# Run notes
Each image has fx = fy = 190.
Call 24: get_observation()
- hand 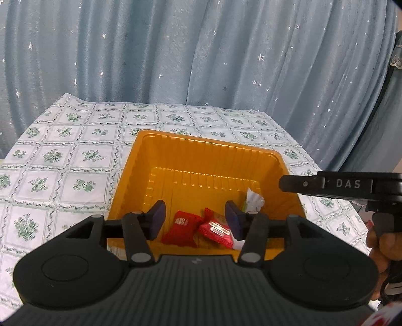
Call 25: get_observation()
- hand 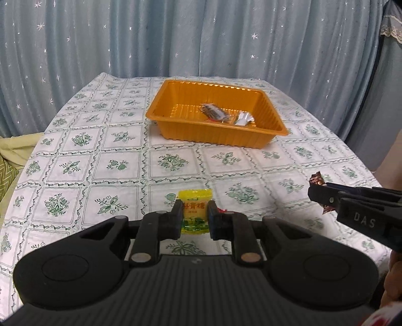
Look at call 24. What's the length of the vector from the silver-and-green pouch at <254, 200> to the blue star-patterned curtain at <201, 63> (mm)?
479 mm.

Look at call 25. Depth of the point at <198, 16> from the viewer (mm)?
594 mm.

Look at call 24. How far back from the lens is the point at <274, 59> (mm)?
590 mm.

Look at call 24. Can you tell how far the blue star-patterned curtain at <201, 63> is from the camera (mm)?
568 mm.

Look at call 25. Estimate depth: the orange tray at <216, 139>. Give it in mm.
369 mm.

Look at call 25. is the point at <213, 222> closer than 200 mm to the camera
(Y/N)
Y.

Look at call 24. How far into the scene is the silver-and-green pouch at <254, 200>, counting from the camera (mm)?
304 mm.

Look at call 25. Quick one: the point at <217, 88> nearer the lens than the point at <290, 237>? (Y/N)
N.

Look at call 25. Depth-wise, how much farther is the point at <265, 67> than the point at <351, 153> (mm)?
397 mm.

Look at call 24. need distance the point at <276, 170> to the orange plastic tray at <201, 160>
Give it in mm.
144 mm.

